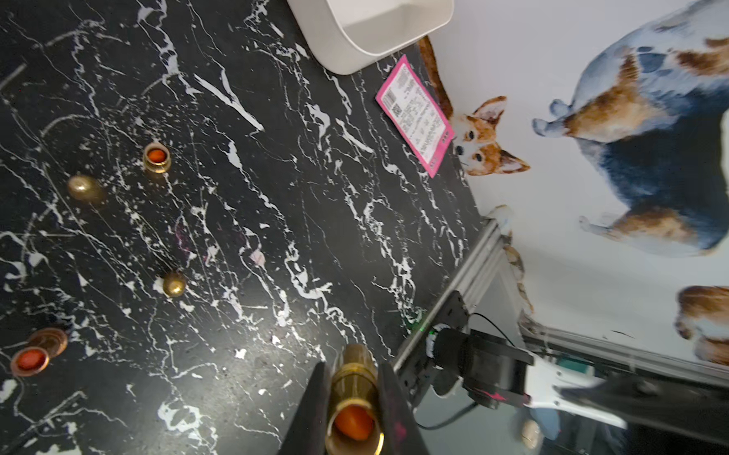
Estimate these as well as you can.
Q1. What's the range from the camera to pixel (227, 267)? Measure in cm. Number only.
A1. 29.5

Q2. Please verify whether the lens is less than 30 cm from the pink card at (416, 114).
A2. No

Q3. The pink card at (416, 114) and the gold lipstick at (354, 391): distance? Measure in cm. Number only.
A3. 45.9

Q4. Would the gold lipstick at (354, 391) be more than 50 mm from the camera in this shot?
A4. Yes

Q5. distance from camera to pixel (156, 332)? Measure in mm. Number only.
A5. 257

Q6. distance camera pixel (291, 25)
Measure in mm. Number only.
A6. 342

